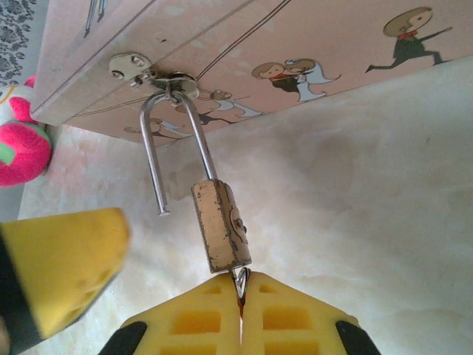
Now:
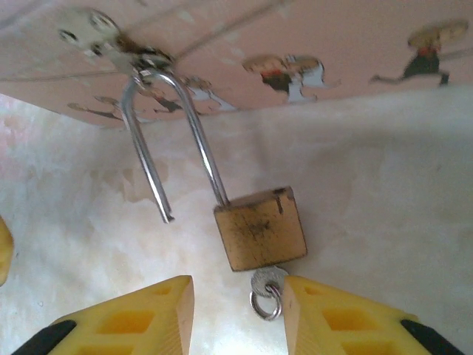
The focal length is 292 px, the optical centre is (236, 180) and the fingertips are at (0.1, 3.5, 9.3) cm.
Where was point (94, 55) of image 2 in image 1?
[137, 85]
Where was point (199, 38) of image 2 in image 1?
[213, 59]
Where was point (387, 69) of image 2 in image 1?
[379, 58]
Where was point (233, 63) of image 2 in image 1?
[244, 75]
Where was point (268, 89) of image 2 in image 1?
[281, 92]
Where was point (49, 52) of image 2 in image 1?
[106, 88]
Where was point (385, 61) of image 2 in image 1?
[375, 52]
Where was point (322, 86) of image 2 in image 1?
[327, 82]
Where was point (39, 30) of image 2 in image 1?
[97, 73]
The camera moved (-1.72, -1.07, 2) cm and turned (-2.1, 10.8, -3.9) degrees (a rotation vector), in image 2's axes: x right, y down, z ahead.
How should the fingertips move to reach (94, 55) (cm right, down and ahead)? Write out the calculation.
Match in image 1: (137, 85)
Lens distortion: small
With the camera's turn undone = (137, 85) rotated by (2.1, -10.8, 3.9) degrees = (77, 55)
Parallax in x = 77 - 94 = -17 px
Pixels from centre = 77 - 236 = -159 px
Depth = (focal length × move right - pixels from centre × move ahead) / parallax = (292 × (-1.72) - (-159) × 2) / (-17) = (-502.24 - (-318)) / (-17) = -184.24 / (-17) = 10.8 cm
Right of the camera = (x - centre x) × depth / focal length = (94 - 236) × 10.8 / 292 = -5.3 cm
Down from the camera = (y - centre y) × depth / focal length = (55 - 180) × 10.8 / 292 = -4.6 cm
Offset = (right, down, depth) - fingertips = (-5.3, -4.6, 10.8) - (0.1, 3.5, 9.3) = (-5.4, -8.1, 1.5) cm
Between the fingers? no
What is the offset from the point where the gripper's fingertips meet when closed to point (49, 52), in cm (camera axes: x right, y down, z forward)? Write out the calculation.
Match in image 1: (106, 88)
Lens distortion: too large to triangulate
Depth ≈ 10.0 cm
Right of the camera ≈ -6.5 cm
Down from the camera ≈ -4.5 cm
Offset = (right, down, depth) - fingertips = (-6.5, -4.5, 10.0) - (0.1, 3.5, 9.3) = (-6.6, -8.0, 0.7) cm
Between the fingers? no
